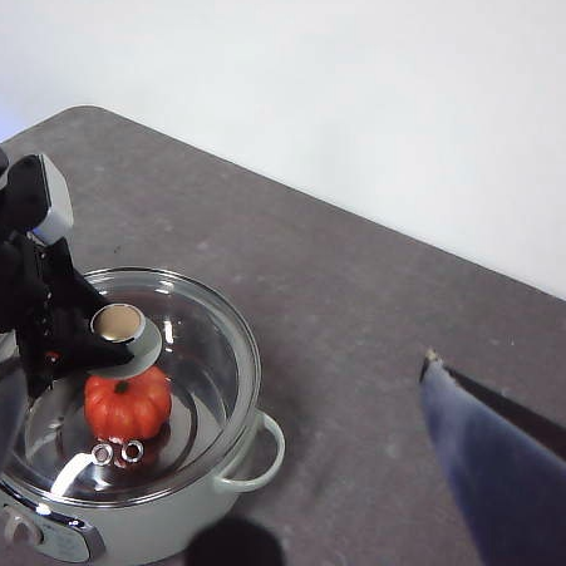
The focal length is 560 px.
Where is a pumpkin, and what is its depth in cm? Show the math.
Position in the image: (127, 409)
Endpoints: (84, 414), (169, 398)
Apparent size = √((169 − 84)² + (414 − 398)²) = 86 px
Physical size ≈ 7.6 cm
Distance from the camera = focal length × physical size ÷ apparent size = 560 × 7.6 ÷ 86 = 49.5 cm
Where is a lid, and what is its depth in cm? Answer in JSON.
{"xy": [207, 355], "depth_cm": 55.4}
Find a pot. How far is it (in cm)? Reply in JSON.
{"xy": [90, 500], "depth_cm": 40.3}
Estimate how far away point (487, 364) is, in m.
0.671
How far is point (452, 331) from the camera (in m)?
0.707
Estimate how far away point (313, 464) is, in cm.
57.2
